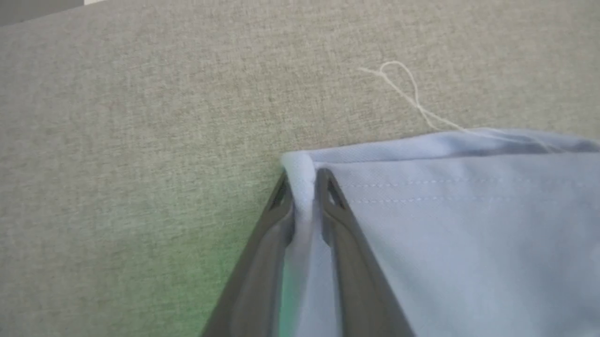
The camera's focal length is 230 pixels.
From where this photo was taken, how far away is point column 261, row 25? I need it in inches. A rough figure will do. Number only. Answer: 5
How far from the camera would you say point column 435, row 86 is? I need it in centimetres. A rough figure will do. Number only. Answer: 12
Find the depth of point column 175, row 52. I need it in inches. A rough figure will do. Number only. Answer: 5
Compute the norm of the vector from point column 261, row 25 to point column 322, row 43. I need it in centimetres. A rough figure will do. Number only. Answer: 3
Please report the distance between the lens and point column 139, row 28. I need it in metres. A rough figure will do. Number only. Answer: 0.12
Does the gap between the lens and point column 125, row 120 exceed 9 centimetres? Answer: Yep.
